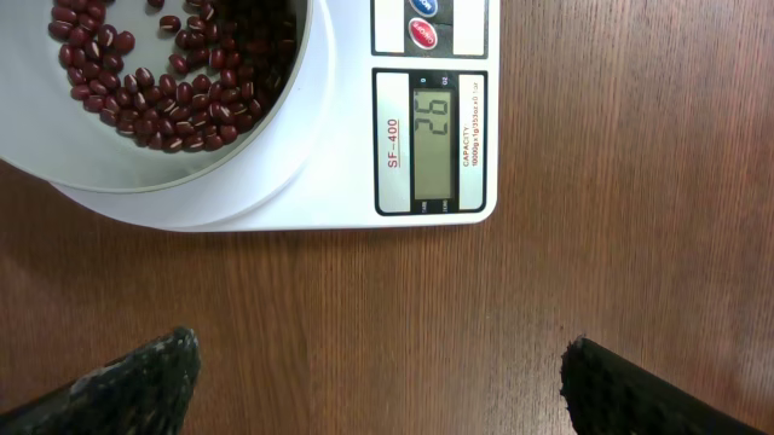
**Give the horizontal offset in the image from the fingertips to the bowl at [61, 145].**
Close to 11 cm to the left.

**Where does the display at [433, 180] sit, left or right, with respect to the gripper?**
Right, that's it.

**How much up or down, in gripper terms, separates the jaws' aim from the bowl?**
Offset is 4 cm up.

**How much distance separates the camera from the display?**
The display sits about 19 cm away.

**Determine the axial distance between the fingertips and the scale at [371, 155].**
Around 11 cm forward.

